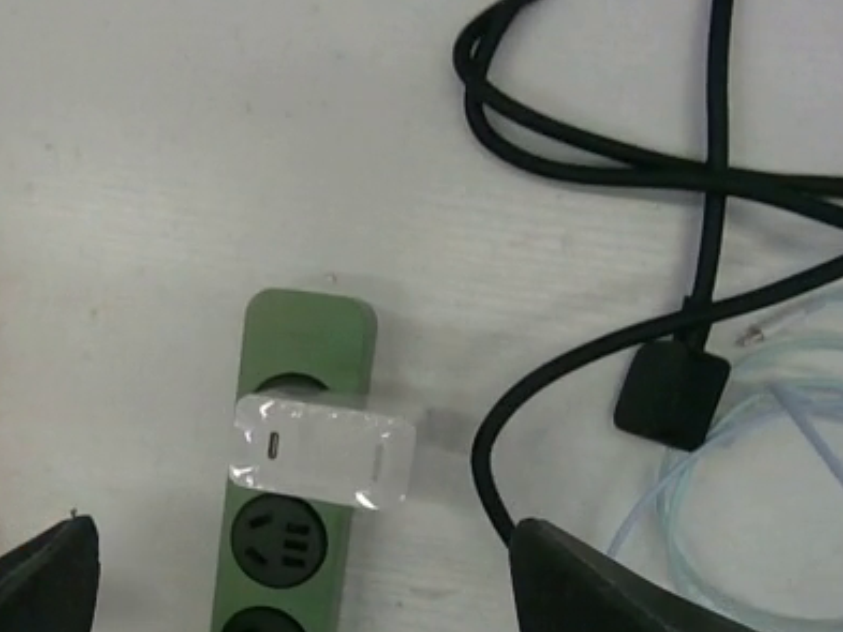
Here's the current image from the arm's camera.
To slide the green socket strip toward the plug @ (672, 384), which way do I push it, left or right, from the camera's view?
right
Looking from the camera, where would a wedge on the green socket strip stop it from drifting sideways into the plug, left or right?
right
